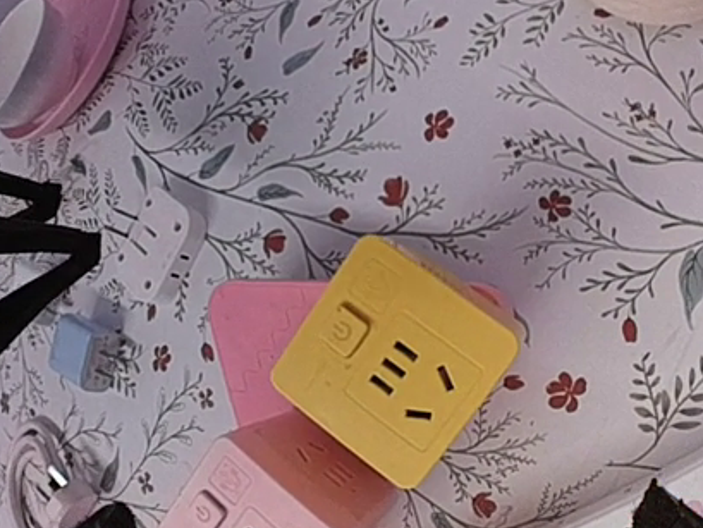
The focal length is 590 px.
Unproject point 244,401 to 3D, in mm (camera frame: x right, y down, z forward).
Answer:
(-48, 61, 254)

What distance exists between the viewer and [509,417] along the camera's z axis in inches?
9.37

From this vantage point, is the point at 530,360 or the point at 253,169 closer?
the point at 530,360

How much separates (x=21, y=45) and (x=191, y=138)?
23.8 cm

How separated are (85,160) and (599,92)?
38.0 cm

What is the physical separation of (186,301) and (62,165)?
21.0cm

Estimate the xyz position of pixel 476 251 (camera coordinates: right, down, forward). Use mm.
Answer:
(57, -5, 261)

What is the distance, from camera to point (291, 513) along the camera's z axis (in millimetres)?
178

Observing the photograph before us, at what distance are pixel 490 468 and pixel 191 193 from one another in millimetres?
242

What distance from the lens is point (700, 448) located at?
7.71 inches

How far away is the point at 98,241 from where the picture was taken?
247 mm

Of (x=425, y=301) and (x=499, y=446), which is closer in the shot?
(x=425, y=301)

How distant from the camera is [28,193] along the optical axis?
0.889 ft

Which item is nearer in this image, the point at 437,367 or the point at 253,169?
the point at 437,367

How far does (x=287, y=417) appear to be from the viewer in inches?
9.03

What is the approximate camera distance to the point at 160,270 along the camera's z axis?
33.7 cm

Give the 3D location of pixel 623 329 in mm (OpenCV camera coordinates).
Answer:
(111, 28, 222)

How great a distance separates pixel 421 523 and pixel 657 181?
0.600ft

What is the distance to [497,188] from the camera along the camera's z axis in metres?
0.262

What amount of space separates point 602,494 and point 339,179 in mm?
199

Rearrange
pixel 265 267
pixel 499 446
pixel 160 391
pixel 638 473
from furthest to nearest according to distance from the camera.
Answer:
pixel 160 391, pixel 265 267, pixel 499 446, pixel 638 473

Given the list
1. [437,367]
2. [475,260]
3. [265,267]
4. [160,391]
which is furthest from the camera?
[160,391]

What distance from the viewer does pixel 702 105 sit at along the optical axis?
0.722 ft
